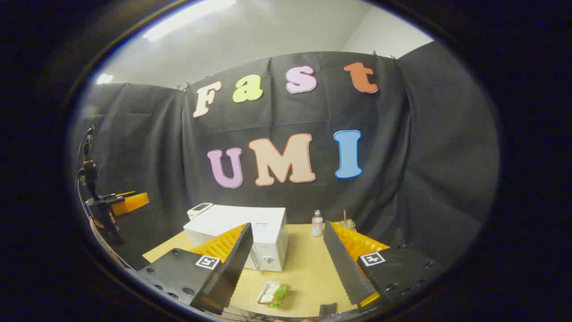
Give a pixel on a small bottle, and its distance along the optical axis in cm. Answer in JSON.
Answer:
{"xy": [317, 223], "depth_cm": 72.0}

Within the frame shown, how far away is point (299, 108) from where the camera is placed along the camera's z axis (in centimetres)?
75.8

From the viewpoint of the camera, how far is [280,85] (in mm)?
757

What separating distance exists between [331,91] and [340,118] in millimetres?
192

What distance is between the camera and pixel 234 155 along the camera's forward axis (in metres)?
0.865

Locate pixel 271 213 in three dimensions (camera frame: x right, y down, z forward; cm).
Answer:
(-7.6, 25.3, 63.2)

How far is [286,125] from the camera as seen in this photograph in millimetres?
786

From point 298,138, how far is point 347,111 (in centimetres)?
34.2

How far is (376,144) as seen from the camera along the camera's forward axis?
71.2 cm

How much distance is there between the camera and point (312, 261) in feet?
1.710

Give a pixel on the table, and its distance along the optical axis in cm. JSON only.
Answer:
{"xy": [308, 264], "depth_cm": 50.7}

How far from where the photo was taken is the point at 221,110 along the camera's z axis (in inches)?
33.28

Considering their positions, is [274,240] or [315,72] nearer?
[274,240]

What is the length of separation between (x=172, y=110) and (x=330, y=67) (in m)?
1.260

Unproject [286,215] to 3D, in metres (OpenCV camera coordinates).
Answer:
(-0.007, 0.374, 0.890)

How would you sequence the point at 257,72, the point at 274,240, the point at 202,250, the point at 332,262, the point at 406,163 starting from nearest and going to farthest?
1. the point at 202,250
2. the point at 274,240
3. the point at 332,262
4. the point at 406,163
5. the point at 257,72

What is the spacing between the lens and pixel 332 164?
782 millimetres

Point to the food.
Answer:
(273,294)

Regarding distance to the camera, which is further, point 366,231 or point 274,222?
point 366,231

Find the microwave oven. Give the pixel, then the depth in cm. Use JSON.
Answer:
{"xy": [269, 237], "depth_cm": 43.6}

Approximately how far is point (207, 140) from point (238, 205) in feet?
1.872
